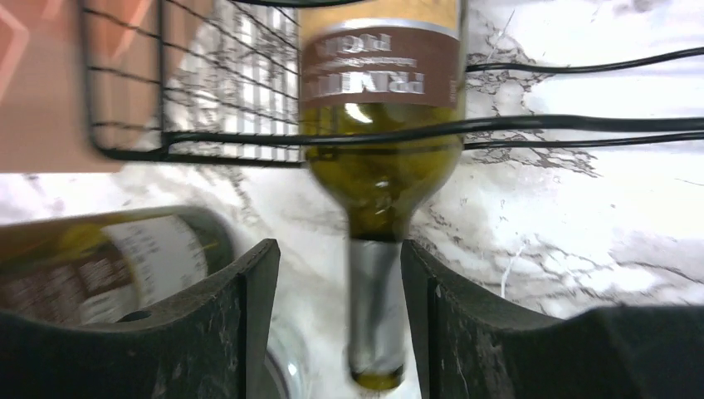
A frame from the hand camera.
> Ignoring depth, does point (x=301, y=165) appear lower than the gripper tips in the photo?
no
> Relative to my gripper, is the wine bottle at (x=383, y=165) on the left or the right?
right
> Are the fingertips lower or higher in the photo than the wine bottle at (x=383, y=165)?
lower
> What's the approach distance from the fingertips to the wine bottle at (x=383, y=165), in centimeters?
1.9
